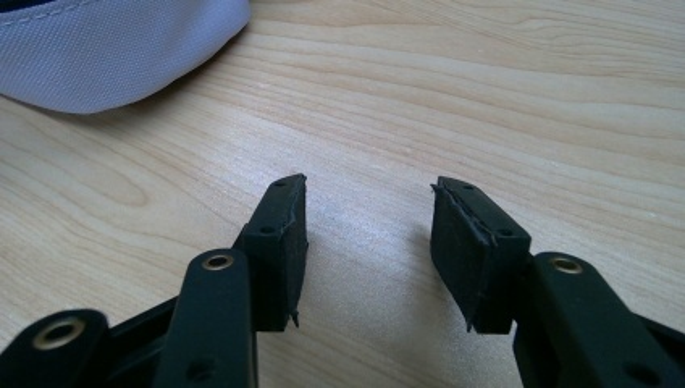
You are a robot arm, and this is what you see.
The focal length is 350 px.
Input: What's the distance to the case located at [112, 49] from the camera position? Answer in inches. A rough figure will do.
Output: Roughly 4 in.
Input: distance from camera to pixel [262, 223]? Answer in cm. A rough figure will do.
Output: 7 cm from the camera.
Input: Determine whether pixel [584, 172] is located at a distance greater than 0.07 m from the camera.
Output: yes
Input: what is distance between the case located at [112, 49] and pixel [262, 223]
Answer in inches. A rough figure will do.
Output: I get 3 in.
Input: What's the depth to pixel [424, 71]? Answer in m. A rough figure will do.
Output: I'd estimate 0.15 m.
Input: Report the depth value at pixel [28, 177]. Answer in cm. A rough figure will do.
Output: Maybe 12 cm.
